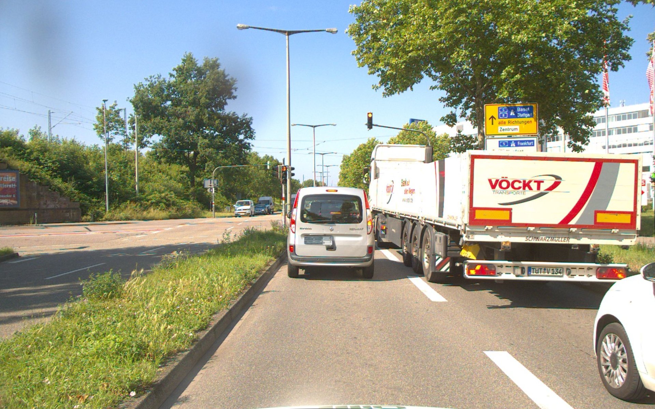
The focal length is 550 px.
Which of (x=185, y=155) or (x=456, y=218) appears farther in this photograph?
(x=185, y=155)

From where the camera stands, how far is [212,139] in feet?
244

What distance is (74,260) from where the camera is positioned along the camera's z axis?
54.0 feet

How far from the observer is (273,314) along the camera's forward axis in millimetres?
7474

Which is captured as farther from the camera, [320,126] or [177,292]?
[320,126]

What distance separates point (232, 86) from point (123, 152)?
1706 centimetres

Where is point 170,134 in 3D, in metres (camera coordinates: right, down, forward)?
(-21.69, -8.46, 73.35)

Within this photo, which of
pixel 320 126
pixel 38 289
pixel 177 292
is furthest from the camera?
pixel 320 126

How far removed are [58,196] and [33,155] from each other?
5479 mm

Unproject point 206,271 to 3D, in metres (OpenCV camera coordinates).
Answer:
(-2.15, 1.14, 9.40)

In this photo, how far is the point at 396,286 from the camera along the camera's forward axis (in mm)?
10044

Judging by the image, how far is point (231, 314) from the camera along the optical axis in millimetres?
6834

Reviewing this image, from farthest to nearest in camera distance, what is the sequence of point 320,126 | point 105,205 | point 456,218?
point 320,126
point 105,205
point 456,218

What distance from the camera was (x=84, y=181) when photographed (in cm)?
4969

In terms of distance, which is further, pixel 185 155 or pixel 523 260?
pixel 185 155

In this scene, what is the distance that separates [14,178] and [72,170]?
5748 millimetres

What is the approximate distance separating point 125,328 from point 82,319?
1.00 metres

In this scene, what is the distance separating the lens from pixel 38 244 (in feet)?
81.1

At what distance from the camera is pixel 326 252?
10681 mm

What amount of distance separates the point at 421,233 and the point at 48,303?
709cm

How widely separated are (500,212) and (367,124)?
22031 mm

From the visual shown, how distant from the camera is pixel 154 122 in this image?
72117mm

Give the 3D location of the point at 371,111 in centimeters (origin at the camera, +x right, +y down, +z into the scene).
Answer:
(203, -452, 2920)
